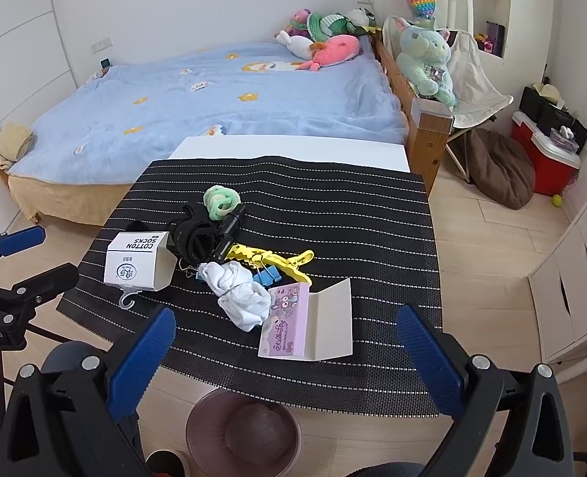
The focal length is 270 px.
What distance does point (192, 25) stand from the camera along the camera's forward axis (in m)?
1.144

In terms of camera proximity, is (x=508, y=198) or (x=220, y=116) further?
(x=508, y=198)

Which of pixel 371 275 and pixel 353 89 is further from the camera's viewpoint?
pixel 353 89

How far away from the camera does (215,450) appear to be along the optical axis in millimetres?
413

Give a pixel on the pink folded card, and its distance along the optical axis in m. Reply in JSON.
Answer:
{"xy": [306, 326], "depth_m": 0.198}

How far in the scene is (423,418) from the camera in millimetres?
506

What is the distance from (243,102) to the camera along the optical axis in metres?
0.709

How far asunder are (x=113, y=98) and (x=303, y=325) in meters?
1.435

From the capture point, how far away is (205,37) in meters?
1.207

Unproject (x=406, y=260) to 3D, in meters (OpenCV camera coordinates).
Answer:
(0.113, 0.023, 0.250)

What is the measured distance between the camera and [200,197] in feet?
1.089

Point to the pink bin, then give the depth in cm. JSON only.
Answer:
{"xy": [243, 441], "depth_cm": 47.6}

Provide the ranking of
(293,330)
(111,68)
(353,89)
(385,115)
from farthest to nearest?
1. (111,68)
2. (353,89)
3. (385,115)
4. (293,330)

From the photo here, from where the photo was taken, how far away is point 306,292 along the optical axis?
216mm

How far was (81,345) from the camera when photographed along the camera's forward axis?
0.254m

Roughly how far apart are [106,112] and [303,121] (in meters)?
0.967

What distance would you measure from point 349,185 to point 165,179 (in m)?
0.273

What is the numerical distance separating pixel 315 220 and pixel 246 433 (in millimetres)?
524

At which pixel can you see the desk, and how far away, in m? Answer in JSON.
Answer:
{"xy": [414, 229], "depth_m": 0.275}

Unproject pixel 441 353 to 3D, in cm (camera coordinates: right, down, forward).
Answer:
(4.9, 3.8, 7.3)

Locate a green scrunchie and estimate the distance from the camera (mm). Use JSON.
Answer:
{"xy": [219, 201], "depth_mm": 285}
